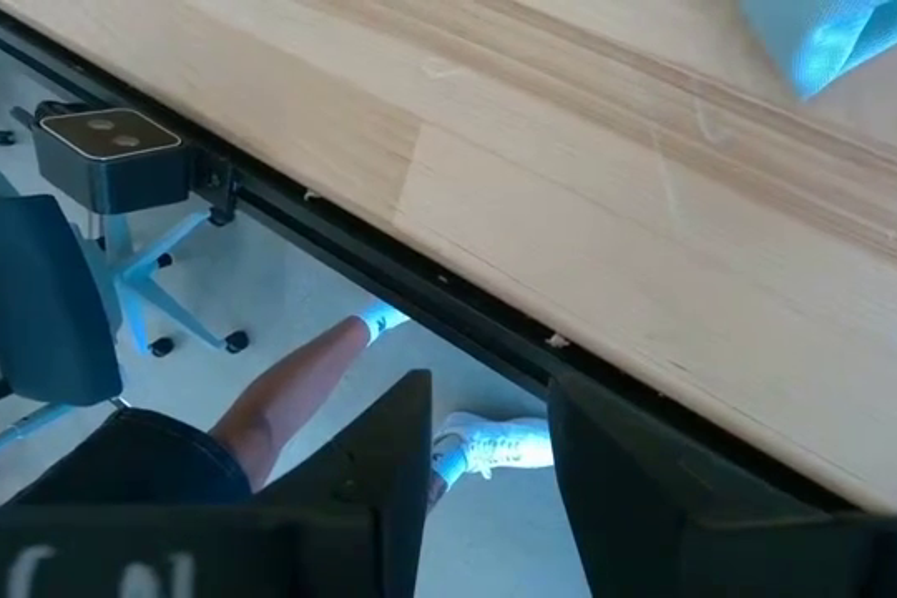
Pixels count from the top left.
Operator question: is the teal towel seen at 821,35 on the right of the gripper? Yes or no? yes
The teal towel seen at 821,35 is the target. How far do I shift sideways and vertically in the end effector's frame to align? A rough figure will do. Move 3 inches to the right and 3 inches up.
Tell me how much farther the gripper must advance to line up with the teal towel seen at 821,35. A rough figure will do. About 2 inches along the axis.
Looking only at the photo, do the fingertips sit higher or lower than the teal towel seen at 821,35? The fingertips are lower in the photo.
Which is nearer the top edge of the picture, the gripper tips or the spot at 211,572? The gripper tips are closer to the top edge than the spot at 211,572.
